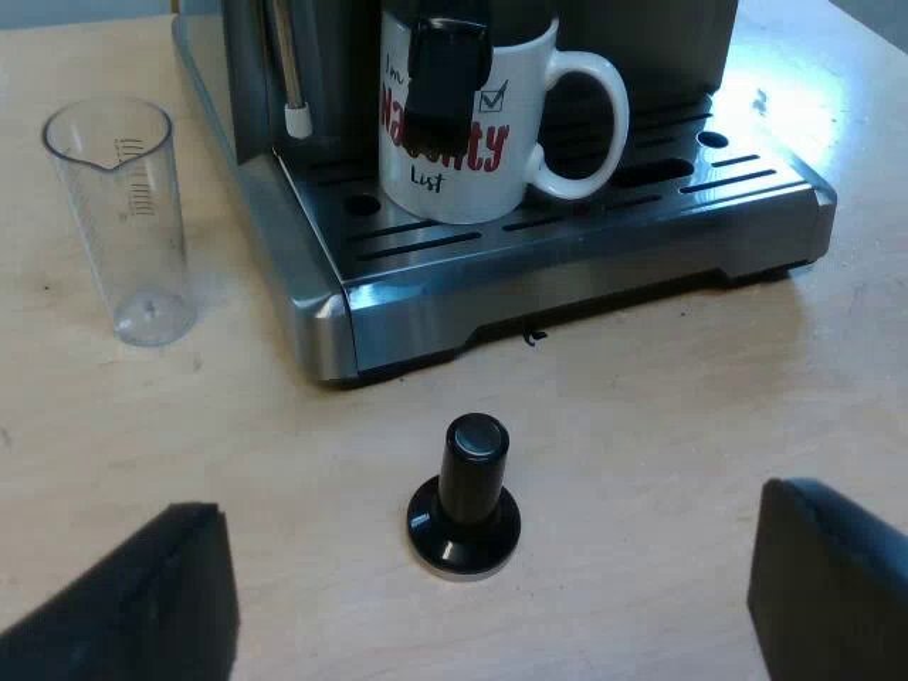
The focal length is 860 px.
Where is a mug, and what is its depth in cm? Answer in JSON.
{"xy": [518, 172], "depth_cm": 42.7}
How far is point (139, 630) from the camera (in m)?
0.089
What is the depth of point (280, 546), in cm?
36.5
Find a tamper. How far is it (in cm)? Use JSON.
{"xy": [468, 490], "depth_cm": 33.6}
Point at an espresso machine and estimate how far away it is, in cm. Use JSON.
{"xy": [307, 298], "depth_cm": 39.4}
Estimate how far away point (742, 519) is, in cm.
40.0
